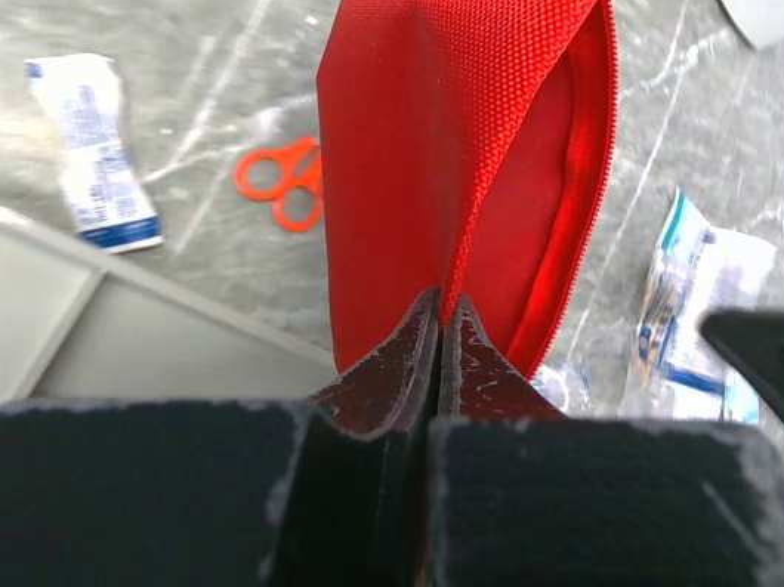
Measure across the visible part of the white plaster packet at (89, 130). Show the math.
Actual size ≈ 8.4 cm
Endpoints: (66, 54), (127, 251)
Apparent size = √((127 − 66)² + (251 − 54)²) = 206 px
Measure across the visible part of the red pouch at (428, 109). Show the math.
Actual size ≈ 8.7 cm
Endpoints: (317, 89), (611, 144)
Apparent size = √((611 − 317)² + (144 − 89)²) = 299 px
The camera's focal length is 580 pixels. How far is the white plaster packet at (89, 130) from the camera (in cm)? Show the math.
Distance = focal length × actual size ÷ apparent size = 580 × 8.4 ÷ 206 = 23.7 cm
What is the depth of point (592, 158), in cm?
17.3
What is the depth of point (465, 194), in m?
0.12
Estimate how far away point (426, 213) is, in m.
0.14
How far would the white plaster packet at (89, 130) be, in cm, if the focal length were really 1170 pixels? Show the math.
Distance = focal length × actual size ÷ apparent size = 1170 × 8.4 ÷ 206 = 47.7 cm
